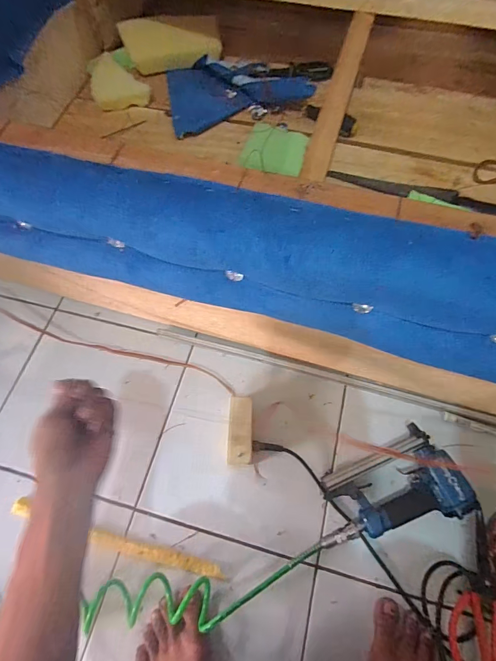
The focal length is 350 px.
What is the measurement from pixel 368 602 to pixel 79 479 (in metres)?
0.440

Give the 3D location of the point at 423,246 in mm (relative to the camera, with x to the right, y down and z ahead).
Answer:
(174, -83, 342)

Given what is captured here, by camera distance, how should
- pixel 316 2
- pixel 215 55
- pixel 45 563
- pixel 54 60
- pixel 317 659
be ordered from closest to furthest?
pixel 45 563 < pixel 317 659 < pixel 316 2 < pixel 54 60 < pixel 215 55

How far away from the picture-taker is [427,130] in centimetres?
60.6

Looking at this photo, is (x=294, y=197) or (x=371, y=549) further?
(x=371, y=549)

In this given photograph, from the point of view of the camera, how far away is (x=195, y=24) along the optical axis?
663 millimetres

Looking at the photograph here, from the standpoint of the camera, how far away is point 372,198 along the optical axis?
35.6cm

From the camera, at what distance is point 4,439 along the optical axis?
1.994 ft

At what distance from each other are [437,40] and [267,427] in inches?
33.91

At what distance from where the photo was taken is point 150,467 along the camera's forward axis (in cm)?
58.2

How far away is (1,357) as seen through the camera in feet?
2.318

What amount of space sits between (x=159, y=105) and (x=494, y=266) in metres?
0.618

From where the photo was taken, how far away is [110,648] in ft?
1.596

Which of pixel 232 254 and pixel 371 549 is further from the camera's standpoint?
pixel 371 549

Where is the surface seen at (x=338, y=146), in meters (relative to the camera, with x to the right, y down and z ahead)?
(0.154, -0.314, 0.589)

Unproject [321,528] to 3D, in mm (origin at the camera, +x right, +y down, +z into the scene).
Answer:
(115, 310, 539)

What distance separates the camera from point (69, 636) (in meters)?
0.317

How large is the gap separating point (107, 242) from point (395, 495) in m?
0.561

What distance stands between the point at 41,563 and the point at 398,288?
0.438 meters

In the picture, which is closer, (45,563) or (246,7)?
(45,563)

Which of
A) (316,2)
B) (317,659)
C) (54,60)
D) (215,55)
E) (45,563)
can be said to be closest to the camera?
(45,563)

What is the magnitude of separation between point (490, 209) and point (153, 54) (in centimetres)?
64.8

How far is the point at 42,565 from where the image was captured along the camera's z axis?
0.316 m
